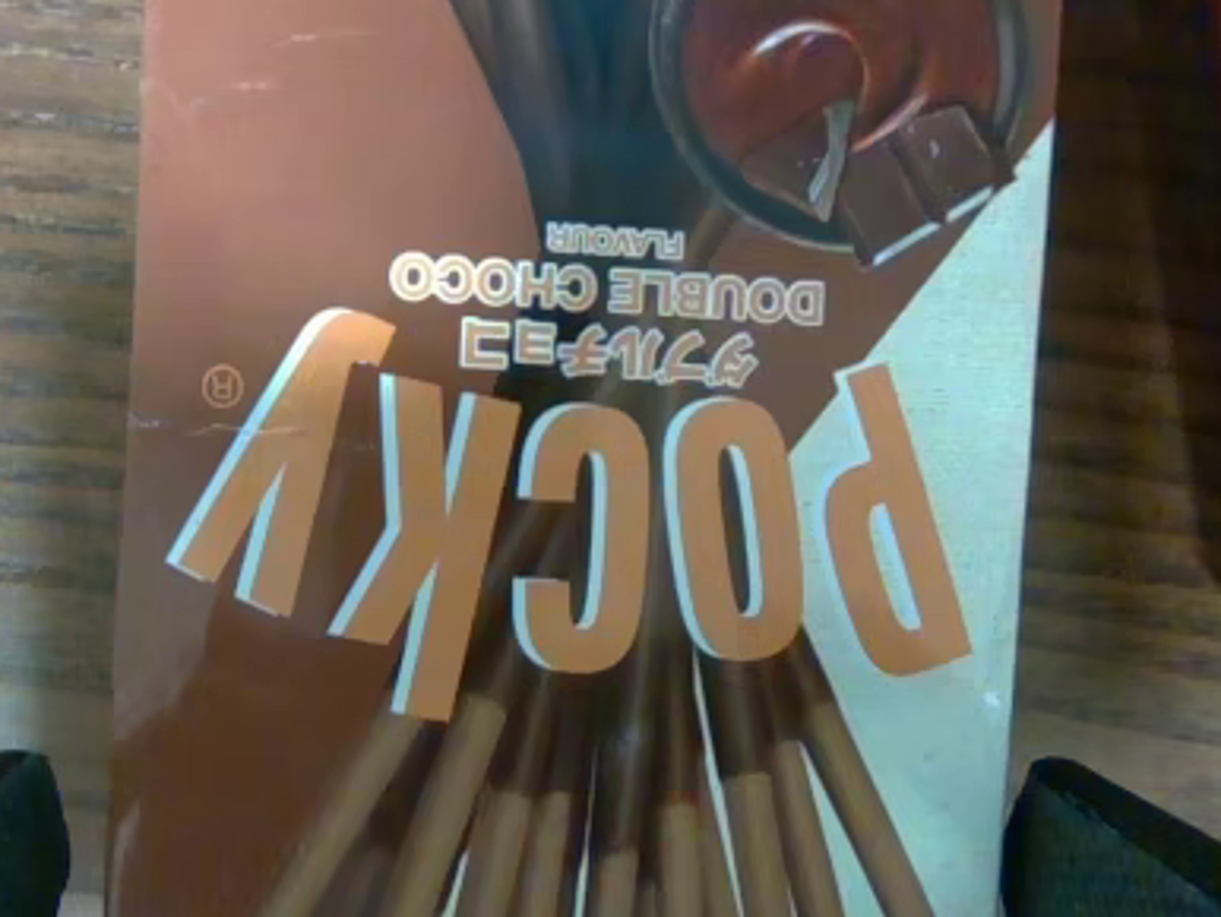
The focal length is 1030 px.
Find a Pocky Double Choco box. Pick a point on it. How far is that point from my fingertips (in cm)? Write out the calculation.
Where the fingertips would meet: at (516, 813), depth ≈ 9.5 cm
Pocky Double Choco box: at (599, 137), depth ≈ 8.3 cm
Forward = object depth - fingertip depth = 8.3 - 9.5 = -1.2 cm
Right of the fingertips ≈ 0.7 cm
Down from the fingertips ≈ -5.9 cm
Straight-line distance = sqrt(forward^2 + right^2 + down^2) = sqrt((-1.2)^2 + 0.7^2 + (-5.9)^2) = 6.1 cm
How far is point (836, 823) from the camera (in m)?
0.087
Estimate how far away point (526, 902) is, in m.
0.085
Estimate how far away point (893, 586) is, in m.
0.087
